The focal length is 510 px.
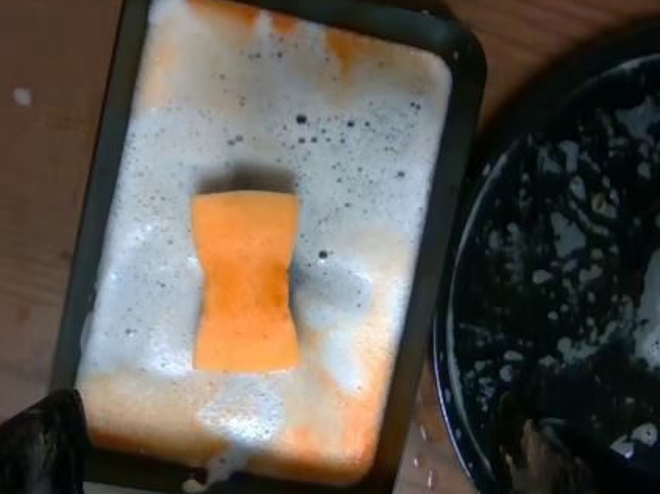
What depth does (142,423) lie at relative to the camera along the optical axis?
27.9 centimetres

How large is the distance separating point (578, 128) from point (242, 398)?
0.254 m

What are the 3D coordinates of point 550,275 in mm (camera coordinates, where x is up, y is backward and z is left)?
(-17, -317, -132)

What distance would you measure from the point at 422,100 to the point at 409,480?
229 mm

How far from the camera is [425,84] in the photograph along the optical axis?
11.53 inches

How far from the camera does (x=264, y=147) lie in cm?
28.1

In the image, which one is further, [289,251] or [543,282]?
[543,282]

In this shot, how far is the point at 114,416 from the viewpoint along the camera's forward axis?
0.908ft

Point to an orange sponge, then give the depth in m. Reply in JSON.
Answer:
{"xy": [247, 282], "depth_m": 0.264}

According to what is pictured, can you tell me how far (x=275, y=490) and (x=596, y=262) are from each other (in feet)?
0.768

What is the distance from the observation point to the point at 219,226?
25.8 centimetres

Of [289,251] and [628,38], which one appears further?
[628,38]

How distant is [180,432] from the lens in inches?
11.12

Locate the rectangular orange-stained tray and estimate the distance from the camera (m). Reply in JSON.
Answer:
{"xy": [454, 192], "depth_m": 0.298}

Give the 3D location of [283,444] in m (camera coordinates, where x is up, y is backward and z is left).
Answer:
(-0.115, -0.293, 0.028)

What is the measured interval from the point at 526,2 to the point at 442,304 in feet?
0.614

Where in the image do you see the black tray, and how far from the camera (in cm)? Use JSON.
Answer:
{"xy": [612, 270], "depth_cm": 32.2}

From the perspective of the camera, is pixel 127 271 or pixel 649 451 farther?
pixel 649 451

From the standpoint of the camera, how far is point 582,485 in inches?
2.79

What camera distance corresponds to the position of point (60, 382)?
0.269 m
